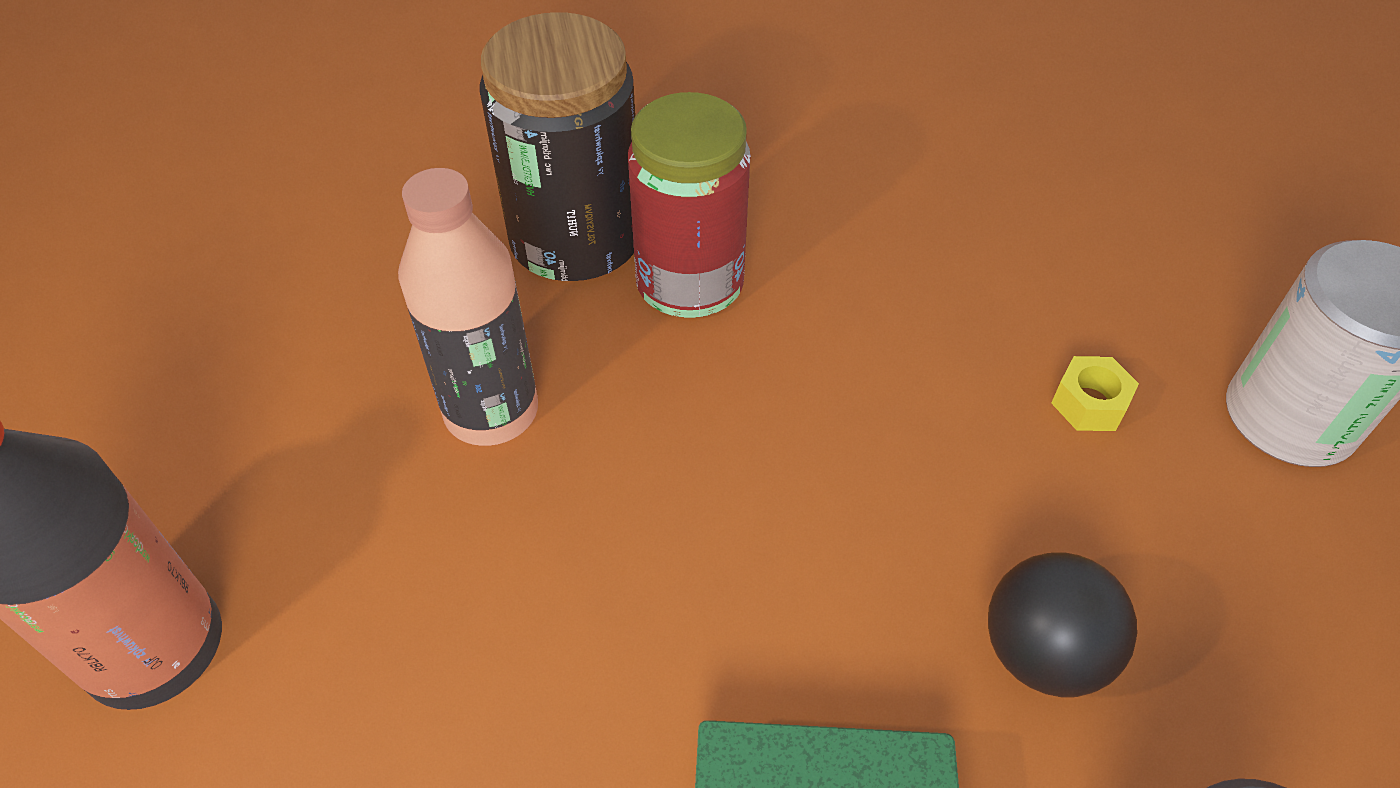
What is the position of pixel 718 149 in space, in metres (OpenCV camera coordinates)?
(0.010, -0.131, 0.573)

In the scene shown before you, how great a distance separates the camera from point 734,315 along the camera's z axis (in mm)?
667

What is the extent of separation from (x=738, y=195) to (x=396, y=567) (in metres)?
0.273

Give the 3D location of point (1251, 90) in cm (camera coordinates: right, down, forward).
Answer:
(41.4, -22.8, 80.5)

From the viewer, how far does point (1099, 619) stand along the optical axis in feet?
1.555

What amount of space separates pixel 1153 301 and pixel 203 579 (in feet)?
1.893

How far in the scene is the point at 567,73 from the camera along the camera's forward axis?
0.581 metres

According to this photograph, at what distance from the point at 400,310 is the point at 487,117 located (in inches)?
5.51

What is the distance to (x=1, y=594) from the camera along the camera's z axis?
418 mm

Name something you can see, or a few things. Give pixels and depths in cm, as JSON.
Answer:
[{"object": "nut", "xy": [1099, 380], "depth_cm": 62.5}]

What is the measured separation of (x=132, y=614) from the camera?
46.4 centimetres

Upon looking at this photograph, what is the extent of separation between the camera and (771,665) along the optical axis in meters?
0.528

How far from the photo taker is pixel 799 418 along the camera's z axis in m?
0.619

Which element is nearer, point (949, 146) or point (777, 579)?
point (777, 579)

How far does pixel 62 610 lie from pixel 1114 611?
1.462ft

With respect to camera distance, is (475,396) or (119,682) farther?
(475,396)

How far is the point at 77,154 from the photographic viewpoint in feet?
2.485

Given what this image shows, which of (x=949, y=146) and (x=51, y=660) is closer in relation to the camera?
(x=51, y=660)
